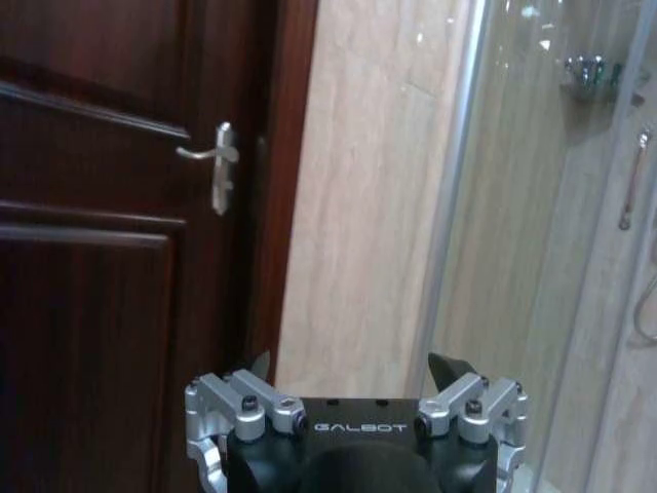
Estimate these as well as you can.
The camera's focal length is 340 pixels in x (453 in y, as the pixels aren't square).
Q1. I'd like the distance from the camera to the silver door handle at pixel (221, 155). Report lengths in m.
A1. Estimated at 0.721 meters.

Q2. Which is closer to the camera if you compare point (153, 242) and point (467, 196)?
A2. point (153, 242)

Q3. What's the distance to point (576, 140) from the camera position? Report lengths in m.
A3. About 0.757 meters.

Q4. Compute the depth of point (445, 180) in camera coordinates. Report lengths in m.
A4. Point (445, 180) sits about 0.999 meters away.

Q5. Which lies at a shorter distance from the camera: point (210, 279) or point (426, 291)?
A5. Point (210, 279) is closest.

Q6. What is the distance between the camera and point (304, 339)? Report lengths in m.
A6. Somewhere near 0.809 meters.

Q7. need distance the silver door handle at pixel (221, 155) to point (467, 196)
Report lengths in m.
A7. Roughly 0.677 meters in a straight line.

